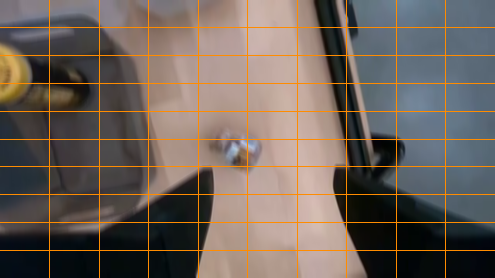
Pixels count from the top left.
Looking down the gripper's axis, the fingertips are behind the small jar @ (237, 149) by 176 mm.
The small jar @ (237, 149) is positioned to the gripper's left.
